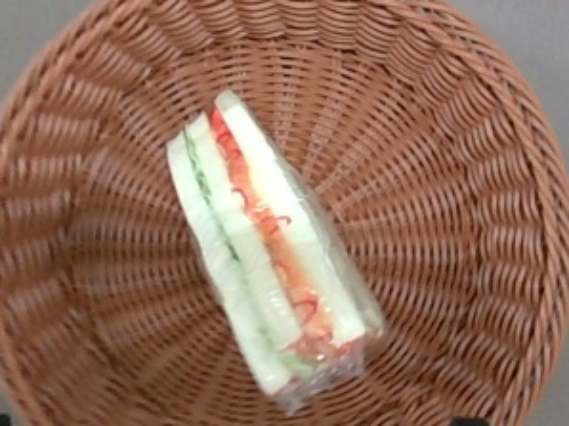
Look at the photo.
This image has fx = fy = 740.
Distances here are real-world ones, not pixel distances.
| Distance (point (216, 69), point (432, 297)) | 17cm |
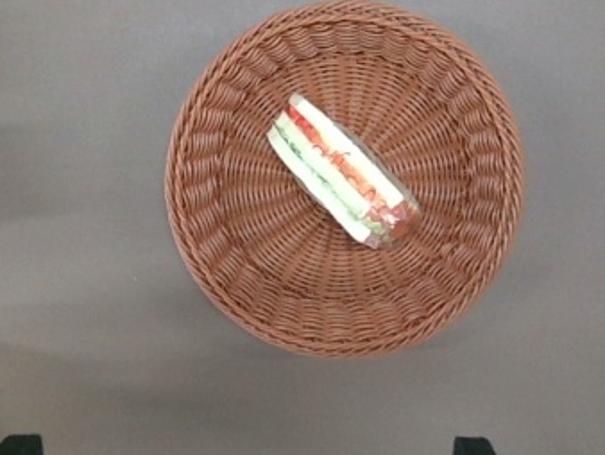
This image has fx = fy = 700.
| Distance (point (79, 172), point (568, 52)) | 45cm |
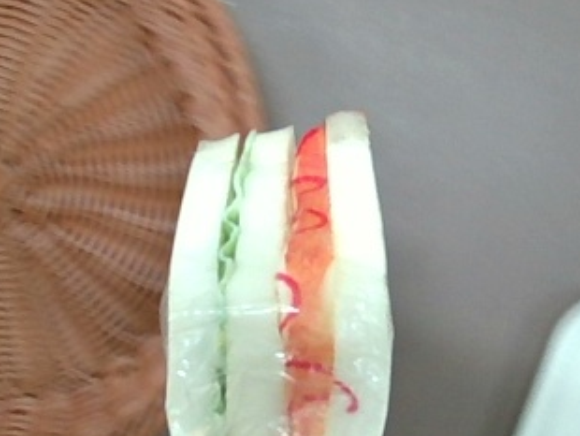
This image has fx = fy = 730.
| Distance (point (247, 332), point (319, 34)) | 25cm |
